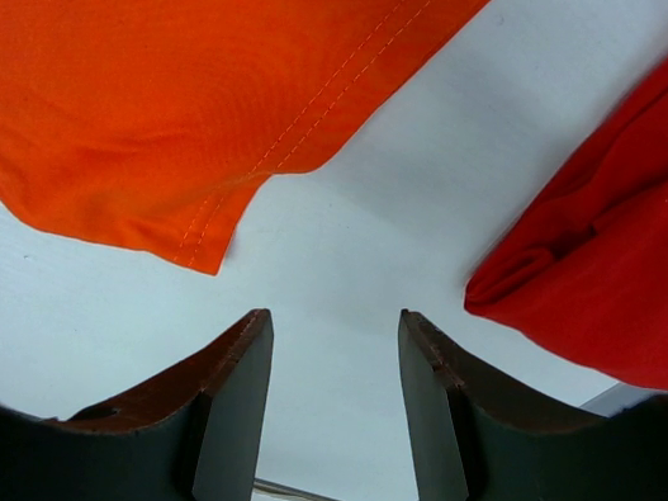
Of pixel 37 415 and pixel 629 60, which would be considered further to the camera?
pixel 37 415

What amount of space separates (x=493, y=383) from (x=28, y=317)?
0.744 feet

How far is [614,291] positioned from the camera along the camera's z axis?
0.21m

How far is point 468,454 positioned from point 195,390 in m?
0.05

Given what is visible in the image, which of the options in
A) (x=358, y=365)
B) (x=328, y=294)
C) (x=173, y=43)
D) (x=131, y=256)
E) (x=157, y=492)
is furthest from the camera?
(x=358, y=365)

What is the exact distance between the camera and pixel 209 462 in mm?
84

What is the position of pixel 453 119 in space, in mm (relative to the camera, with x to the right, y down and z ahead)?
(44, -48, 182)

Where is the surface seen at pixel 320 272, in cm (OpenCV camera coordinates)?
(-0.6, 1.0, 22.6)

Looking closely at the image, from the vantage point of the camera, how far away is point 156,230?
7.84 inches

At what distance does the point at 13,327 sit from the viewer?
23.8 cm

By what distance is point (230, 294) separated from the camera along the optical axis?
232 millimetres

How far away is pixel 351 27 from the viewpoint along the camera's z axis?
15.7cm

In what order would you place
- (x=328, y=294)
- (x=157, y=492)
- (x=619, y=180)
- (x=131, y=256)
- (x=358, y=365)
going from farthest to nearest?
(x=358, y=365) > (x=328, y=294) > (x=131, y=256) > (x=619, y=180) > (x=157, y=492)

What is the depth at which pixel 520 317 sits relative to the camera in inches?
8.65

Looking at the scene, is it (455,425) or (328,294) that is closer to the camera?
(455,425)

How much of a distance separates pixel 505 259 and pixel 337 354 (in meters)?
0.10

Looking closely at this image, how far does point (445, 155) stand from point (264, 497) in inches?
11.34

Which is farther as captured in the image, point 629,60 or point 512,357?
point 512,357

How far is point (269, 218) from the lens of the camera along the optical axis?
20.6 cm

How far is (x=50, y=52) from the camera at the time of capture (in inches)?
6.23

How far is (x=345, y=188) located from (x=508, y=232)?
0.244 feet

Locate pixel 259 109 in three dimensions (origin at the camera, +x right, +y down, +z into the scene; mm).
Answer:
(-25, -47, 167)

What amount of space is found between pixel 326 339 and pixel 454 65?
14.6 cm
